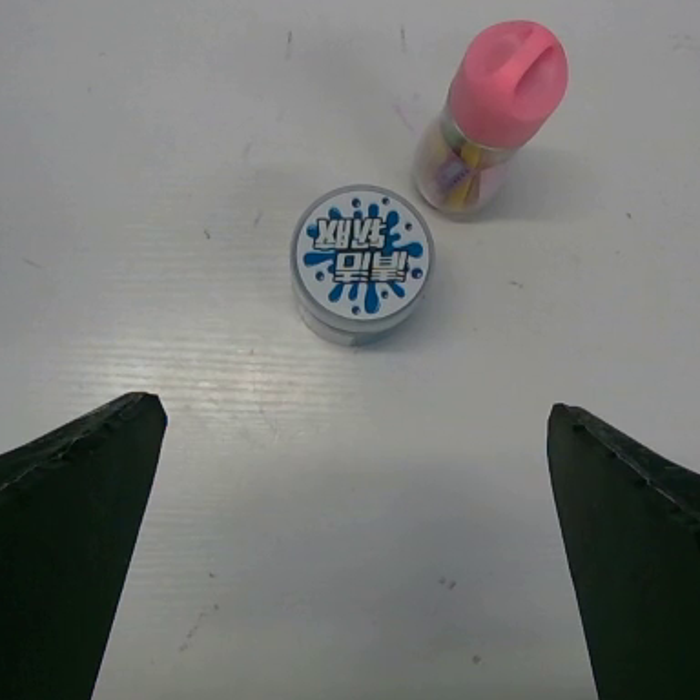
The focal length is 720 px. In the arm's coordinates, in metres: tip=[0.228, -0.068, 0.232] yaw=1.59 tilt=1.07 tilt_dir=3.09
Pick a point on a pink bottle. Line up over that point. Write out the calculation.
Pink bottle: pixel (511, 81)
Going straight down, the gripper lands at: (316, 446)
Error right in the image: about 0.065 m
Error up in the image: about 0.130 m
Image right, in the arm's axes = (cos(yaw), sin(yaw)) = (cos(1.59), sin(1.59)) = (-0.019, 1.000)
Image up, in the arm's axes = (-sin(yaw), cos(yaw)) = (-1.000, -0.019)
Move = error right * image right + error up * image up = 0.065 * (-0.019, 1.000) + 0.130 * (-1.000, -0.019) = (-0.131, 0.063) m
Goal = tip + move = (0.228, -0.068) + (-0.131, 0.063) = (0.097, -0.005) m
Length of the move = sqrt((-0.131)^2 + 0.063^2) = 0.145 m
Already lined up (within 0.02 m)? 0.145 >= 0.02, so no
